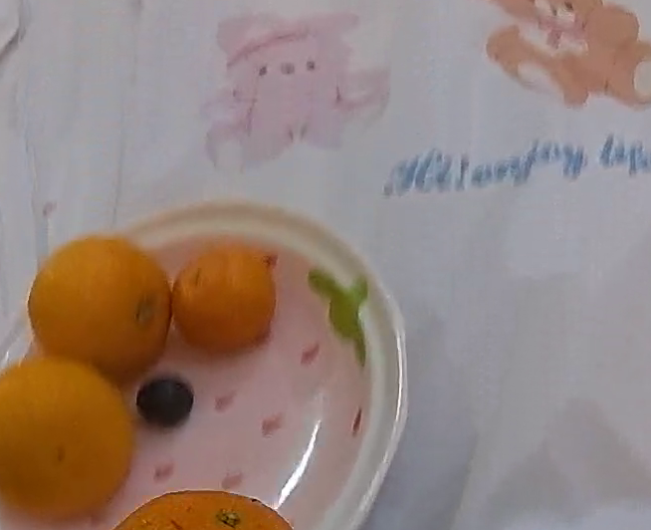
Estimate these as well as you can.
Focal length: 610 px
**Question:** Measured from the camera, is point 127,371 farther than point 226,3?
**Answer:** nope

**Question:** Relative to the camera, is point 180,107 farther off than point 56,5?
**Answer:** nope

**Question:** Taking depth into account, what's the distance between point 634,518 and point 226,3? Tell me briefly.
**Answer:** approx 0.40m

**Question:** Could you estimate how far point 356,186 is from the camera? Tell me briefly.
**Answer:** It's about 0.29m away.

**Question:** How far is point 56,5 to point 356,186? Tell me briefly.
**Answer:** Roughly 0.38m in a straight line.

